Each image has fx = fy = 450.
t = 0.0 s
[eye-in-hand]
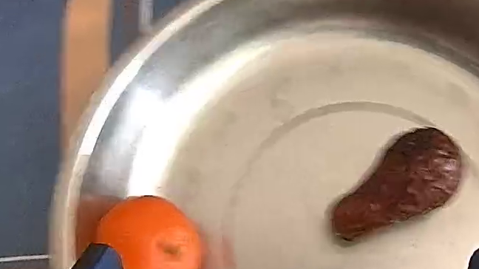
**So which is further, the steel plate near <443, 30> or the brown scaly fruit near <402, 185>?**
The steel plate.

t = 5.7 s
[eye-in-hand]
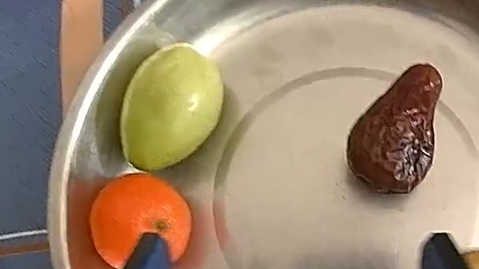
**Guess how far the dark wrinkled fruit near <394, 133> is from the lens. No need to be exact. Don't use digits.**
One hundred fifty-four millimetres.

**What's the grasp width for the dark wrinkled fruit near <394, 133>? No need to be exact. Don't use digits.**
Twenty-nine millimetres.

